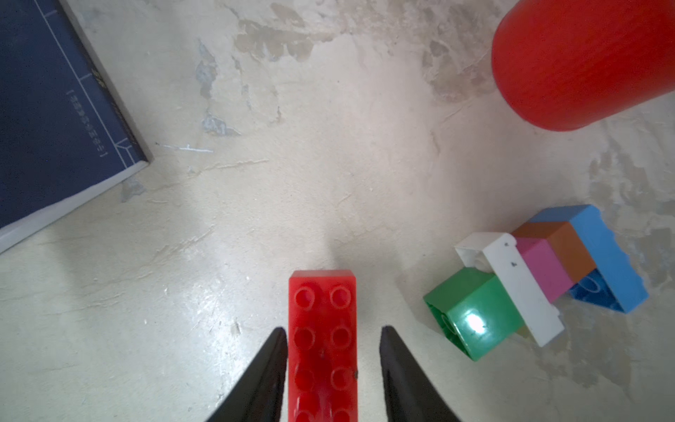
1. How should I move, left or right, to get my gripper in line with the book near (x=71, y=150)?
Left.
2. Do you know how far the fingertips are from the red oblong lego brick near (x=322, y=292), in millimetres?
Approximately 22 millimetres.
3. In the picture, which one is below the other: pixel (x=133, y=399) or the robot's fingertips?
Pixel (x=133, y=399).
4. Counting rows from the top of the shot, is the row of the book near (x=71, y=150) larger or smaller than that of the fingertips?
Smaller.
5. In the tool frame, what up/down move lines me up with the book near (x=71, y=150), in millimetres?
51 millimetres up.
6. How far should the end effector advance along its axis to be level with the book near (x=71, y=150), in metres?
Approximately 0.091 metres.
